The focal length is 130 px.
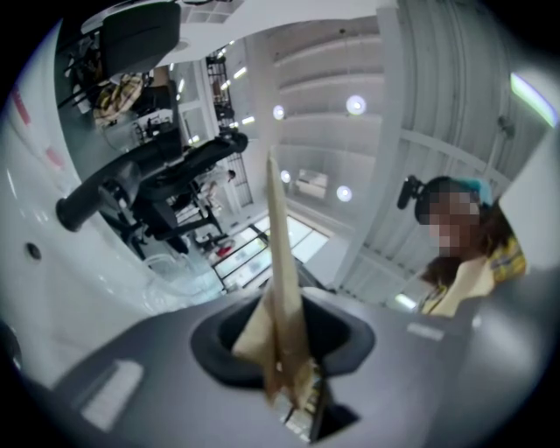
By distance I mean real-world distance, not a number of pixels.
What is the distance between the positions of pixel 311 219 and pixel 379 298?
3.972m

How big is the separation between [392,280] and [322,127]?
5.370 meters

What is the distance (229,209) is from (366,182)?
19.634 feet

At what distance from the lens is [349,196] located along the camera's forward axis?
161.90 inches

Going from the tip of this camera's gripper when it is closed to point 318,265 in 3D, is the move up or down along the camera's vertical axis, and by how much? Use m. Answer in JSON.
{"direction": "down", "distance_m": 1.267}

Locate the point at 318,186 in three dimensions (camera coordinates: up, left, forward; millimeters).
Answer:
(1515, -1475, 5097)

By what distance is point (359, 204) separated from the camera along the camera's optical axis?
4.670 meters

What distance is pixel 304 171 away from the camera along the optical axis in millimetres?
5346

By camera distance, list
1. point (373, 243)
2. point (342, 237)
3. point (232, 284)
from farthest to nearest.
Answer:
point (342, 237), point (232, 284), point (373, 243)

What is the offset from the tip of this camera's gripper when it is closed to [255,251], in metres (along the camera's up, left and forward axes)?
(-1.002, 0.992, 4.848)

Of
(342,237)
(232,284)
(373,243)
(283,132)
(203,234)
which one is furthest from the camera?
(283,132)

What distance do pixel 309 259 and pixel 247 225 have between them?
123.50 inches

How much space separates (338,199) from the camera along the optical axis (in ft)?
17.366

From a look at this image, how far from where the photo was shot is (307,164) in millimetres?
5653

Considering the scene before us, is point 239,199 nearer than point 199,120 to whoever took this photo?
No

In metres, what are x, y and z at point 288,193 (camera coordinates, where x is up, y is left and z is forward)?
(1.548, -0.346, 6.556)

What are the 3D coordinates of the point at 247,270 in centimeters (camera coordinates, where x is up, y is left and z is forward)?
(-161.6, 118.7, 433.8)

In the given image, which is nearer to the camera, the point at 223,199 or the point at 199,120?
the point at 199,120

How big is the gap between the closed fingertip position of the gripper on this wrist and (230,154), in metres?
0.783

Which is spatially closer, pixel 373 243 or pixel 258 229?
pixel 373 243

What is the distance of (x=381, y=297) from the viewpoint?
2266 mm

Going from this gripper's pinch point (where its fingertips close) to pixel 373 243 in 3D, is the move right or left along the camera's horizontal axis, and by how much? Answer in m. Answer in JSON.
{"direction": "right", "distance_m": 1.540}

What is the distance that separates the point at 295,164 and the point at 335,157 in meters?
2.113

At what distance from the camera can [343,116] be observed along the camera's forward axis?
11.434 ft

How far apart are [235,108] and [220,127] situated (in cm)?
154.8

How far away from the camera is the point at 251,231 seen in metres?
5.716

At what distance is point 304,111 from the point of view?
4.474 m
